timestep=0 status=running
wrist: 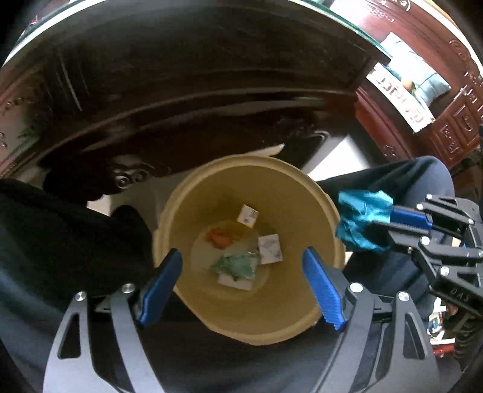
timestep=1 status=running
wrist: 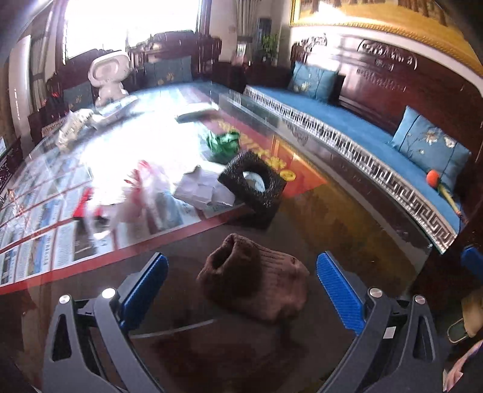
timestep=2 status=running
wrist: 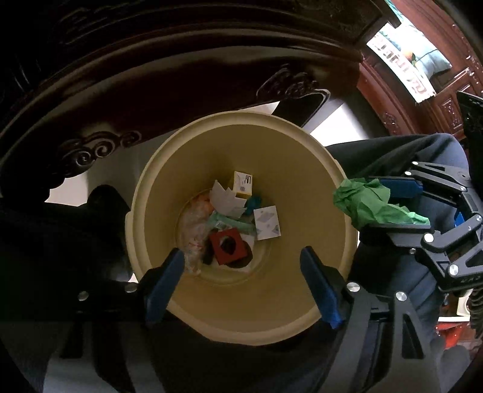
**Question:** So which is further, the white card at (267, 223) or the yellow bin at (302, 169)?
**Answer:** The white card

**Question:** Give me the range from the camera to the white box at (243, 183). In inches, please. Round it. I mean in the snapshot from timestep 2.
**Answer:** 14 inches

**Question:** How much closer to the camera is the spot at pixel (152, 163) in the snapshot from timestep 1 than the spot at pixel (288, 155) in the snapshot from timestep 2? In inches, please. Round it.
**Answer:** 3 inches

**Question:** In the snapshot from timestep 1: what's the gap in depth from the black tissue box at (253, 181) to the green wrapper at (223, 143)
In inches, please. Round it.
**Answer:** 2 inches

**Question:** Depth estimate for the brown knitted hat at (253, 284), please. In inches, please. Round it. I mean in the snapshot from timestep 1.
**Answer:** 5 inches

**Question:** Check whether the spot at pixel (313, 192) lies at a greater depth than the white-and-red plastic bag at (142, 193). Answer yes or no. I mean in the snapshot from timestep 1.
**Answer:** Yes

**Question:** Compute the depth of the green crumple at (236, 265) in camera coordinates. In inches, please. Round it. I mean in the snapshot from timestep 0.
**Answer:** 17 inches

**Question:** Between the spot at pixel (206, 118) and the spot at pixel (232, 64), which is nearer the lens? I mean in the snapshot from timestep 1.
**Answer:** The spot at pixel (206, 118)

